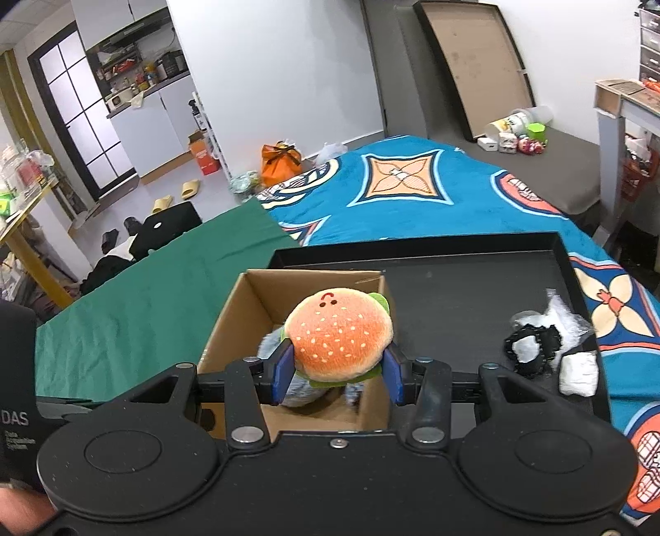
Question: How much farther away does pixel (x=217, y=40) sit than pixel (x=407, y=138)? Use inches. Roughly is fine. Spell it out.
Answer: fourteen inches

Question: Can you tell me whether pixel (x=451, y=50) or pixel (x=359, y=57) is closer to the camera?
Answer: pixel (x=451, y=50)

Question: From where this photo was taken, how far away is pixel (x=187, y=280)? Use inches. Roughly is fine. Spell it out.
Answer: eighteen inches

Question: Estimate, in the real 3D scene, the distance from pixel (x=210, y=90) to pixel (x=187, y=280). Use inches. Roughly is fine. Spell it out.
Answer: forty-four inches

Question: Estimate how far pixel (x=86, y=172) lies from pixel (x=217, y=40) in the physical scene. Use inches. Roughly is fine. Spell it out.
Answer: eighty-four inches

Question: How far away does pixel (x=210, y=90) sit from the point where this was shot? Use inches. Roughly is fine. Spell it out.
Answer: forty-five inches

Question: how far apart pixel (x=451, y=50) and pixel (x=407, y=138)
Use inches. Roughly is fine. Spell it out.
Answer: eleven inches

